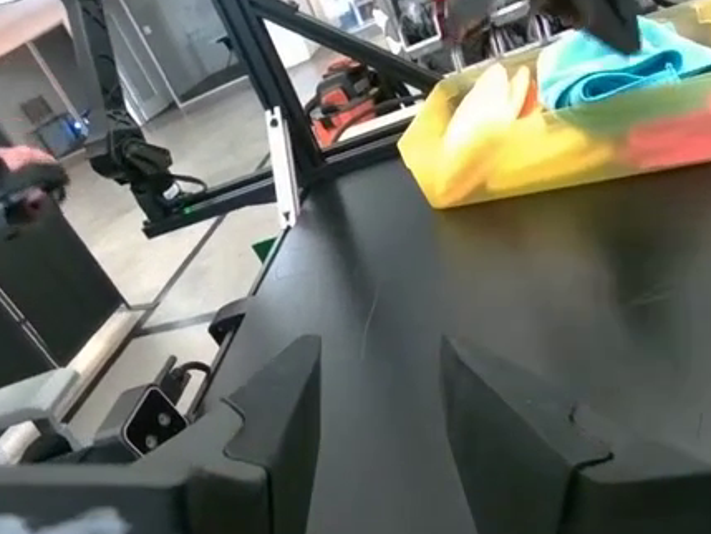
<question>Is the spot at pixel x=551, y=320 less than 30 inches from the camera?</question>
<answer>yes</answer>
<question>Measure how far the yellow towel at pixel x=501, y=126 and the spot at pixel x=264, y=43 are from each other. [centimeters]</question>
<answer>roughly 31.8 centimeters</answer>
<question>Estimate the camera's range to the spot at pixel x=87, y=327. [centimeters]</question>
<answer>roughly 254.6 centimeters</answer>
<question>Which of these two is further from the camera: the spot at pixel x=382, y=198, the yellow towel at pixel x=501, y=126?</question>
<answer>the spot at pixel x=382, y=198</answer>
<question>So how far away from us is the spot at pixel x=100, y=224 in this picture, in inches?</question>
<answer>roughly 163.3 inches</answer>
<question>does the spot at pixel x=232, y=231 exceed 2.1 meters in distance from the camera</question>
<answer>yes</answer>
